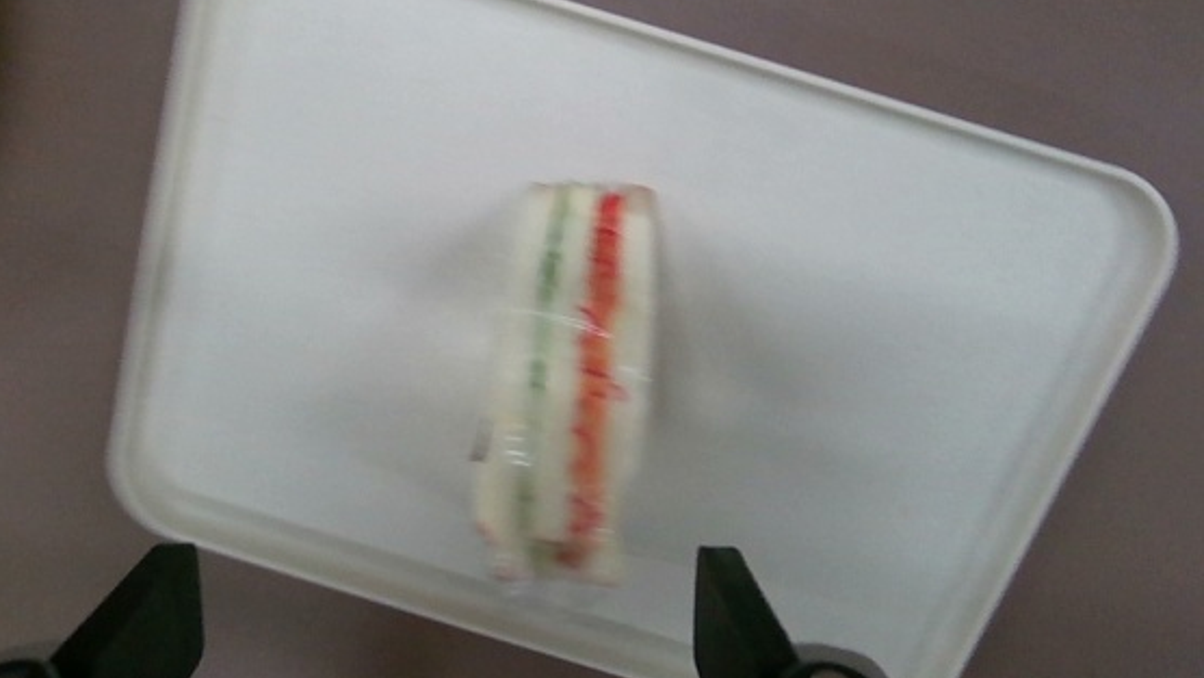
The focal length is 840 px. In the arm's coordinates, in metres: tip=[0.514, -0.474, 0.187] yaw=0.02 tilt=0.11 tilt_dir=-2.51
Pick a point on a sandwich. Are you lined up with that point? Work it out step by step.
Sandwich: pixel (570, 386)
Going straight down, the gripper lands at: (516, 343)
Gap right in the picture ≈ 0.020 m
Gap up in the picture ≈ -0.013 m
Picture right, in the arm's axes = (cos(yaw), sin(yaw)) = (cos(0.02), sin(0.02)) = (1.000, 0.020)
Picture up, in the arm's axes = (-sin(yaw), cos(yaw)) = (-0.020, 1.000)
Move = gap right · picture right + gap up · picture up = 0.020 · (1.000, 0.020) + (-0.013) · (-0.020, 1.000) = (0.020, -0.013) m
New position = tip + move = (0.514, -0.474) + (0.020, -0.013) = (0.534, -0.487) m
Distance to move = √(0.020² + (-0.013)²) = 0.024 m
Lined up (within 0.02 m)? 0.024 ≥ 0.02, so no
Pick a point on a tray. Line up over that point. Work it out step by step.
Tray: pixel (858, 280)
Going straight down, the gripper lands at: (516, 343)
Gap right in the picture ≈ 0.131 m
Gap up in the picture ≈ 0.014 m
Picture right, in the arm's axes = (cos(yaw), sin(yaw)) = (cos(0.02), sin(0.02)) = (1.000, 0.020)
Picture up, in the arm's axes = (-sin(yaw), cos(yaw)) = (-0.020, 1.000)
Move = gap right · picture right + gap up · picture up = 0.131 · (1.000, 0.020) + 0.014 · (-0.020, 1.000) = (0.131, 0.017) m
New position = tip + move = (0.514, -0.474) + (0.131, 0.017) = (0.645, -0.457) m
Distance to move = √(0.131² + 0.017²) = 0.132 m
Already lined up (within 0.02 m)? 0.132 ≥ 0.02, so no
